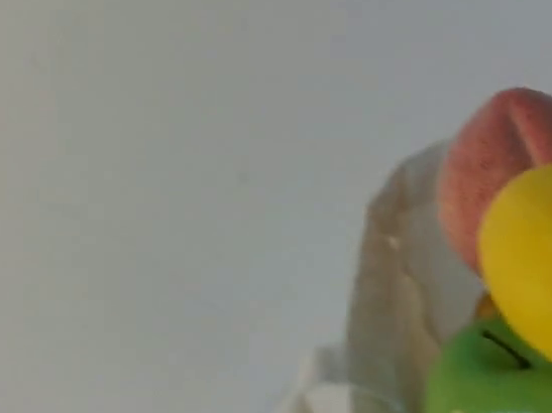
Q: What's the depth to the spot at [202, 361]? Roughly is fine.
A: 669 mm
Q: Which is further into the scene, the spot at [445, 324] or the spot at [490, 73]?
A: the spot at [490, 73]
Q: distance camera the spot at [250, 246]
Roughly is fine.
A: 621 mm
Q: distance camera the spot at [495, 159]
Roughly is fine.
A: 359 mm
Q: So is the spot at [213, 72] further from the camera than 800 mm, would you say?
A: no
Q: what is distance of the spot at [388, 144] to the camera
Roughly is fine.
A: 577 mm
